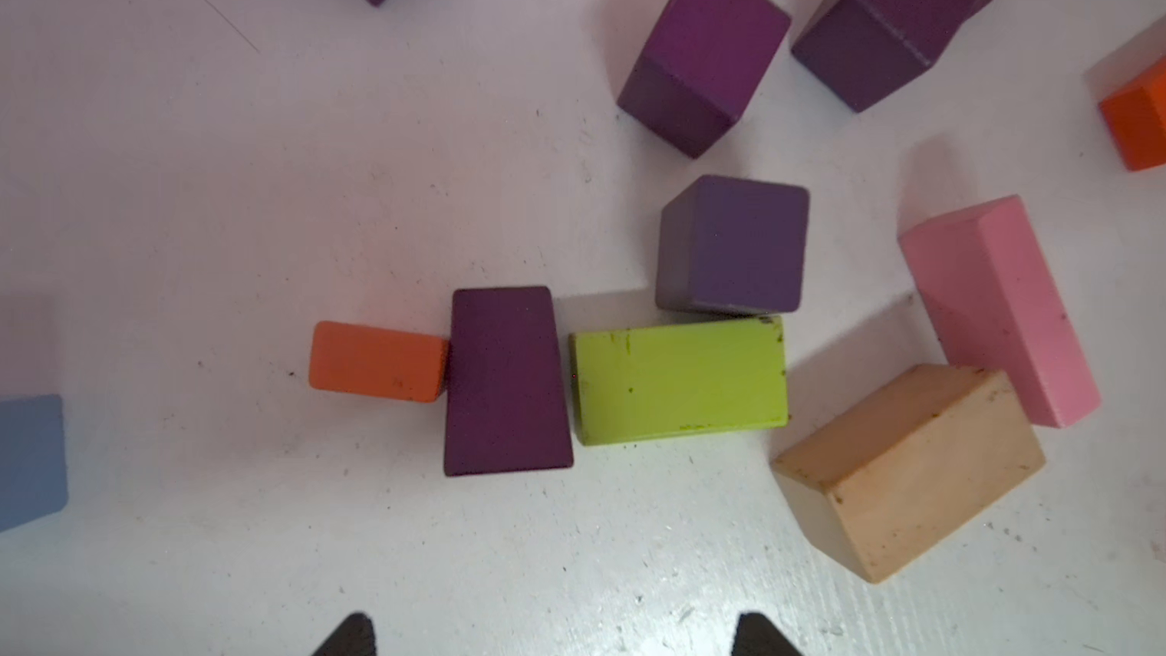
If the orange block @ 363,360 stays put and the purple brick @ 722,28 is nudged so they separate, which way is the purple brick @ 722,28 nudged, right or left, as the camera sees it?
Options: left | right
right
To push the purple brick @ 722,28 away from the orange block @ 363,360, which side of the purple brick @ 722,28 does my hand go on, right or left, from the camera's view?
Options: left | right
left
